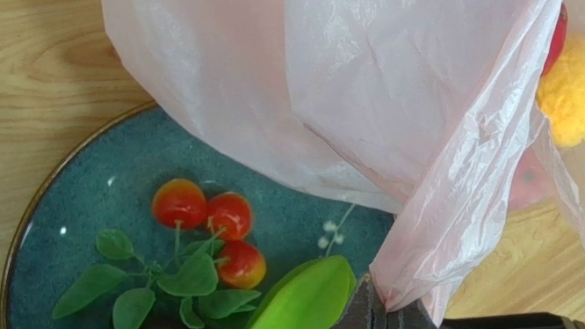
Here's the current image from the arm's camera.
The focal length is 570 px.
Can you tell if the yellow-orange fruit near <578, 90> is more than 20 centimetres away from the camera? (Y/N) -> Y.
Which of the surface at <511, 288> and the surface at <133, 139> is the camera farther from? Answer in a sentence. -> I think the surface at <511, 288>.
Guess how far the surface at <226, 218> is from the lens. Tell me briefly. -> 29.7 centimetres, roughly.
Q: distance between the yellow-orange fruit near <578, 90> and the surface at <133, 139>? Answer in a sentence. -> They're about 26.1 centimetres apart.
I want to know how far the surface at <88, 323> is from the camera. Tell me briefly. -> Roughly 28.2 centimetres from the viewpoint.
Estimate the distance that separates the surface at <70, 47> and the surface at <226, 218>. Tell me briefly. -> ~10.8 centimetres
